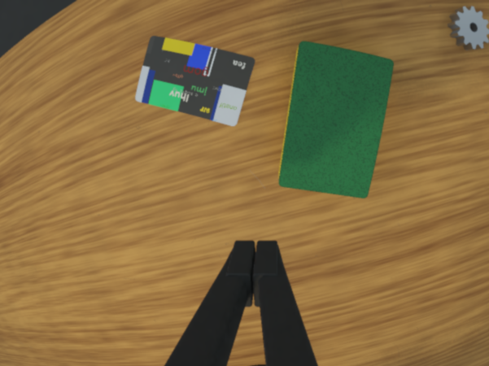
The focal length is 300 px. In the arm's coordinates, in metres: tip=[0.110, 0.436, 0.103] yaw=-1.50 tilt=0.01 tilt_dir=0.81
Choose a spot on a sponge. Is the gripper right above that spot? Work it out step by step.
Sponge: pixel (334, 119)
Spot straight below the gripper: (266, 182)
Offset right in the image ≈ 0.048 m
Offset up in the image ≈ 0.052 m
Image right, in the arm's axes = (cos(yaw), sin(yaw)) = (cos(-1.50), sin(-1.50)) = (0.071, -0.997)
Image up, in the arm's axes = (-sin(yaw), cos(yaw)) = (0.997, 0.071)
Move = offset right * image right + offset up * image up = 0.048 * (0.071, -0.997) + 0.052 * (0.997, 0.071) = (0.055, -0.044) m
Target = tip + move = (0.110, 0.436) + (0.055, -0.044) = (0.165, 0.392) m
Distance to move = sqrt(0.055^2 + (-0.044)^2) = 0.070 m
Lined up (within 0.02 m)? 0.070 >= 0.02, so no
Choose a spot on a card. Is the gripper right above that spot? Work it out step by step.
Card: pixel (194, 79)
Spot straight below the gripper: (266, 182)
Offset right in the image ≈ -0.052 m
Offset up in the image ≈ 0.084 m
Image right, in the arm's axes = (cos(yaw), sin(yaw)) = (cos(-1.50), sin(-1.50)) = (0.071, -0.997)
Image up, in the arm's axes = (-sin(yaw), cos(yaw)) = (0.997, 0.071)
Move = offset right * image right + offset up * image up = -0.052 * (0.071, -0.997) + 0.084 * (0.997, 0.071) = (0.080, 0.058) m
Target = tip + move = (0.110, 0.436) + (0.080, 0.058) = (0.190, 0.494) m
Distance to move = sqrt(0.080^2 + 0.058^2) = 0.099 m
Lined up (within 0.02 m)? 0.099 >= 0.02, so no
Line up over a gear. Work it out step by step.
Gear: pixel (464, 31)
Spot straight below the gripper: (266, 182)
Offset right in the image ≈ 0.157 m
Offset up in the image ≈ 0.128 m
Image right, in the arm's axes = (cos(yaw), sin(yaw)) = (cos(-1.50), sin(-1.50)) = (0.071, -0.997)
Image up, in the arm's axes = (-sin(yaw), cos(yaw)) = (0.997, 0.071)
Move = offset right * image right + offset up * image up = 0.157 * (0.071, -0.997) + 0.128 * (0.997, 0.071) = (0.139, -0.147) m
Target = tip + move = (0.110, 0.436) + (0.139, -0.147) = (0.249, 0.289) m
Distance to move = sqrt(0.139^2 + (-0.147)^2) = 0.202 m
Already lined up (within 0.02 m)? 0.202 >= 0.02, so no
